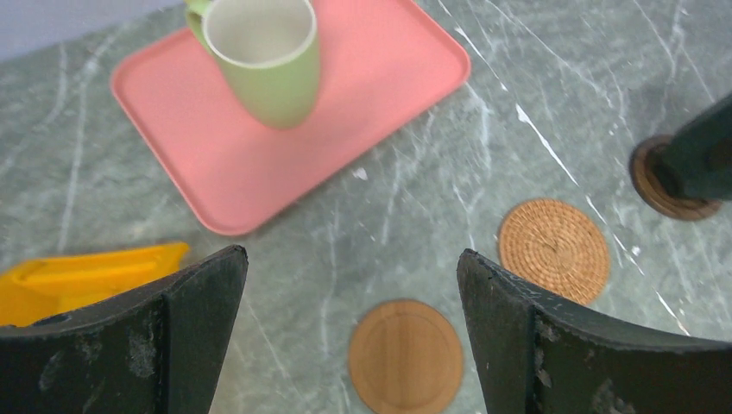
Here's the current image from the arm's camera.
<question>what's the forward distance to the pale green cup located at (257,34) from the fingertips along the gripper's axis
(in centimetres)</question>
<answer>22.0 cm</answer>
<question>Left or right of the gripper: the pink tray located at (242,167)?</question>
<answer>left</answer>
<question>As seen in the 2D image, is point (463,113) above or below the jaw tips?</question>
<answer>above</answer>
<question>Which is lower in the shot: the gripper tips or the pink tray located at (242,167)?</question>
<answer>the gripper tips</answer>
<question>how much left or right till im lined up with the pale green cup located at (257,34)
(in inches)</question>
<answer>left by 3.3 in</answer>
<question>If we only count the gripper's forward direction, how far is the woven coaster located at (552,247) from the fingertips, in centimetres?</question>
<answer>10.1 cm</answer>
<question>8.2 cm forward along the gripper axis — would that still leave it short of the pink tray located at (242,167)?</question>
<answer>yes</answer>
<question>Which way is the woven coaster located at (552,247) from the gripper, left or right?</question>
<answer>right</answer>
